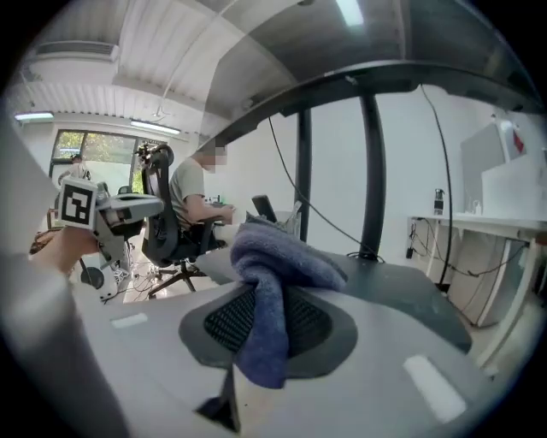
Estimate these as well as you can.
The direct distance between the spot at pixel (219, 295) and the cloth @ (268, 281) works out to 1.4 inches.
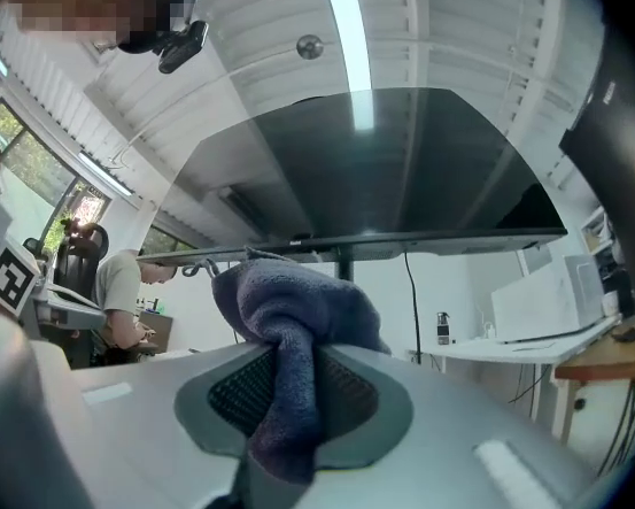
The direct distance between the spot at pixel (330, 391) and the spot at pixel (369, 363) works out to 1.3 inches.
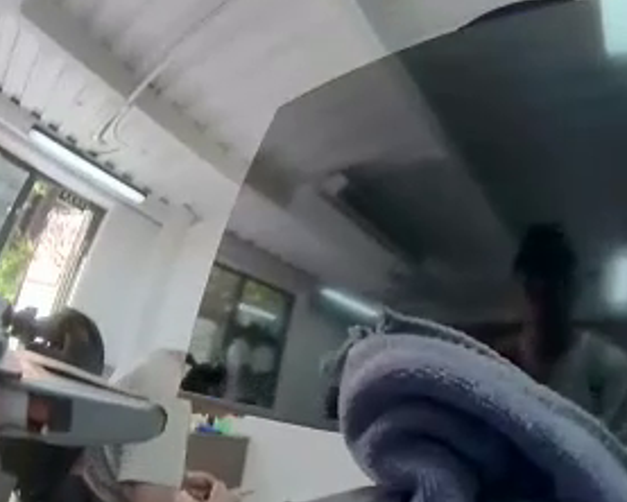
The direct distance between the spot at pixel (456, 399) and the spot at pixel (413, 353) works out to 0.7 inches.
